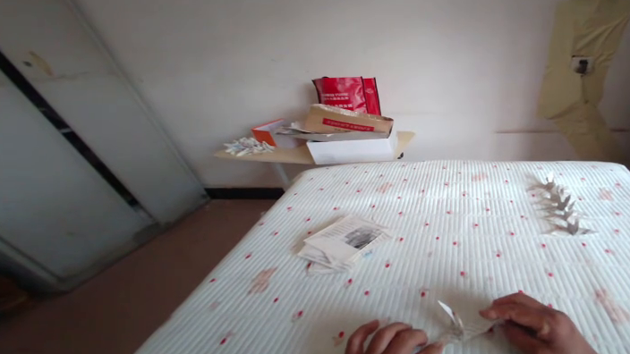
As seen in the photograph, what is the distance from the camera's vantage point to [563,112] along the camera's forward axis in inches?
36.64

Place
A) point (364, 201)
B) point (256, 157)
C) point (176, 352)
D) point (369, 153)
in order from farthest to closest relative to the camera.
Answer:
point (256, 157) > point (369, 153) > point (364, 201) > point (176, 352)

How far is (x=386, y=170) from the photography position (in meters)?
0.739

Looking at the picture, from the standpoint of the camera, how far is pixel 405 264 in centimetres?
44.1

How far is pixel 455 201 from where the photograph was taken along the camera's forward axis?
0.546 meters

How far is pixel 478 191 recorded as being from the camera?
1.807 feet

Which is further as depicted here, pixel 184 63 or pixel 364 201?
pixel 184 63

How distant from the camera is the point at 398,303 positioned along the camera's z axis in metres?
0.383

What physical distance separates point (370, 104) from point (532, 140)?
0.826m

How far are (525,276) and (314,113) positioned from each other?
0.868 m

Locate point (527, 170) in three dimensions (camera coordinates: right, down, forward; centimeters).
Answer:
(50.3, -1.8, 56.8)

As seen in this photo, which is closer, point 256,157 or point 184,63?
point 256,157

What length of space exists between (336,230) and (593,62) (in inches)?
50.98

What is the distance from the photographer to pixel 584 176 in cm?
48.7

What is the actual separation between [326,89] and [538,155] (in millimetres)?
1080

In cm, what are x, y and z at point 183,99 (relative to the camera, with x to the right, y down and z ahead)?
(-62.6, -53.9, 177.9)

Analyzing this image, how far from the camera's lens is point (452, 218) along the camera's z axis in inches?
19.86

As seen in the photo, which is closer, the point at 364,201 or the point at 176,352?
the point at 176,352

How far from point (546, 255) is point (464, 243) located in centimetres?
13.1

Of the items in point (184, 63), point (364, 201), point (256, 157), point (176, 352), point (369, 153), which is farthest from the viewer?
point (184, 63)

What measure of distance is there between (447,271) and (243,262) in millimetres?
341

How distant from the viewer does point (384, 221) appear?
1.824 feet

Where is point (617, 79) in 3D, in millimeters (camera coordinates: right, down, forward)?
(1164, -523, 763)
